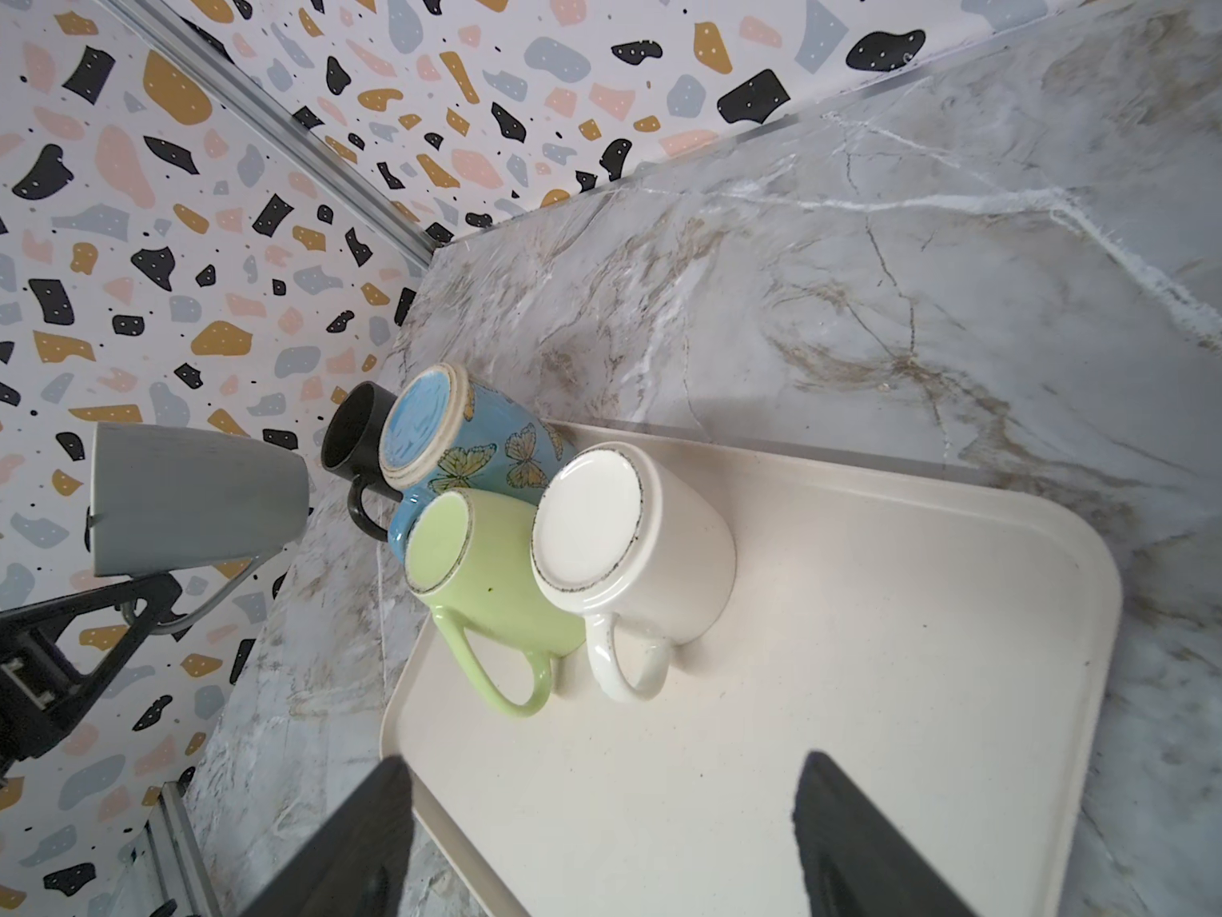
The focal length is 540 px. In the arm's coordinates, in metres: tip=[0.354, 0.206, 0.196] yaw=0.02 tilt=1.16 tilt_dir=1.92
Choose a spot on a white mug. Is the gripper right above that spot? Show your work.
White mug: pixel (634, 561)
Going straight down, the gripper lands at: (873, 827)
Gap right in the picture ≈ -0.055 m
Gap up in the picture ≈ 0.091 m
Picture right, in the arm's axes = (cos(yaw), sin(yaw)) = (cos(0.02), sin(0.02)) = (1.000, 0.020)
Picture up, in the arm's axes = (-sin(yaw), cos(yaw)) = (-0.020, 1.000)
Move = gap right × picture right + gap up × picture up = -0.055 × (1.000, 0.020) + 0.091 × (-0.020, 1.000) = (-0.057, 0.090) m
New position = tip + move = (0.354, 0.206) + (-0.057, 0.090) = (0.297, 0.296) m
Distance to move = √((-0.057)² + 0.090²) = 0.107 m
Lined up (within 0.02 m)? 0.107 ≥ 0.02, so no
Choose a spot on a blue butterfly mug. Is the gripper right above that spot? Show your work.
Blue butterfly mug: pixel (458, 434)
Going straight down, the gripper lands at: (873, 827)
Gap right in the picture ≈ -0.154 m
Gap up in the picture ≈ 0.182 m
Picture right, in the arm's axes = (cos(yaw), sin(yaw)) = (cos(0.02), sin(0.02)) = (1.000, 0.020)
Picture up, in the arm's axes = (-sin(yaw), cos(yaw)) = (-0.020, 1.000)
Move = gap right × picture right + gap up × picture up = -0.154 × (1.000, 0.020) + 0.182 × (-0.020, 1.000) = (-0.158, 0.179) m
New position = tip + move = (0.354, 0.206) + (-0.158, 0.179) = (0.196, 0.385) m
Distance to move = √((-0.158)² + 0.179²) = 0.239 m
Lined up (within 0.02 m)? 0.239 ≥ 0.02, so no
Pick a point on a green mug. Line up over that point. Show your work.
Green mug: pixel (468, 541)
Going straight down, the gripper lands at: (873, 827)
Gap right in the picture ≈ -0.140 m
Gap up in the picture ≈ 0.116 m
Picture right, in the arm's axes = (cos(yaw), sin(yaw)) = (cos(0.02), sin(0.02)) = (1.000, 0.020)
Picture up, in the arm's axes = (-sin(yaw), cos(yaw)) = (-0.020, 1.000)
Move = gap right × picture right + gap up × picture up = -0.140 × (1.000, 0.020) + 0.116 × (-0.020, 1.000) = (-0.142, 0.113) m
New position = tip + move = (0.354, 0.206) + (-0.142, 0.113) = (0.212, 0.319) m
Distance to move = √((-0.142)² + 0.113²) = 0.181 m
Lined up before moving (within 0.02 m)? 0.181 ≥ 0.02, so no
